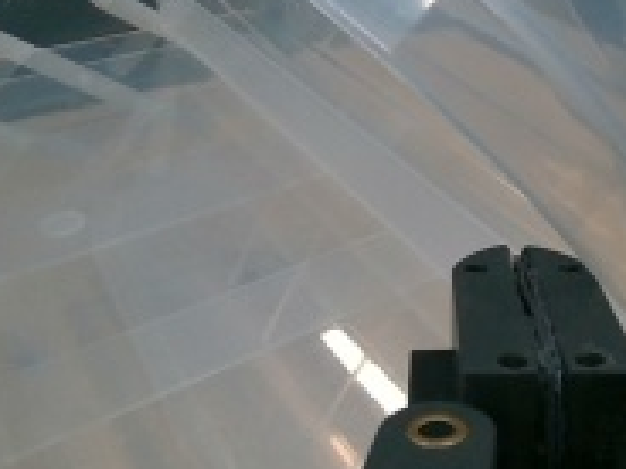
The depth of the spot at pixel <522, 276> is 11.6 cm.
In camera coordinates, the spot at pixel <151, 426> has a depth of 29.1 cm.
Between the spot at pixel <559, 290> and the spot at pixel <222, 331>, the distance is 23.5 cm.
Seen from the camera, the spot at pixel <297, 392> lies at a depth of 29.7 cm.
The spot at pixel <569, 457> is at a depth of 7.6 cm.
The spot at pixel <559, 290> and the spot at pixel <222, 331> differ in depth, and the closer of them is the spot at pixel <559, 290>.
